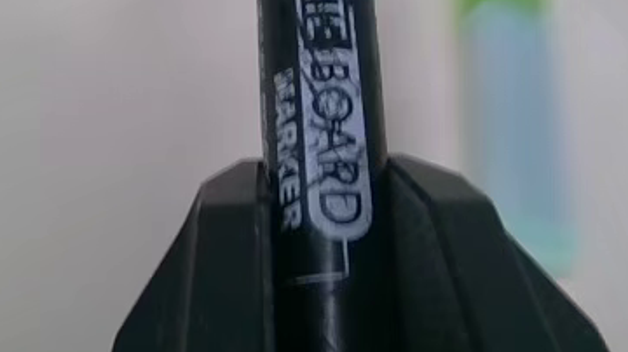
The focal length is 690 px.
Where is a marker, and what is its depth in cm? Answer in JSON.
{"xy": [316, 70], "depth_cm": 9.1}
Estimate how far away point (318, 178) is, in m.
0.084
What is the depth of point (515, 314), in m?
0.062
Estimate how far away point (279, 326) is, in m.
0.079
